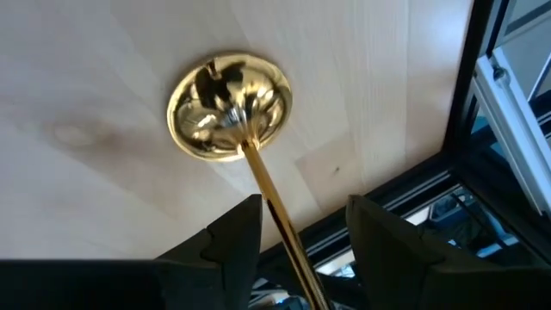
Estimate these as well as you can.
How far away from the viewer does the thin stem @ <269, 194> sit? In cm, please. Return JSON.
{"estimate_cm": 13.0}
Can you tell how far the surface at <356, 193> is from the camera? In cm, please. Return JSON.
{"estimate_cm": 28.0}
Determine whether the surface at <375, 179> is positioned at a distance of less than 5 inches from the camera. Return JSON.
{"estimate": false}
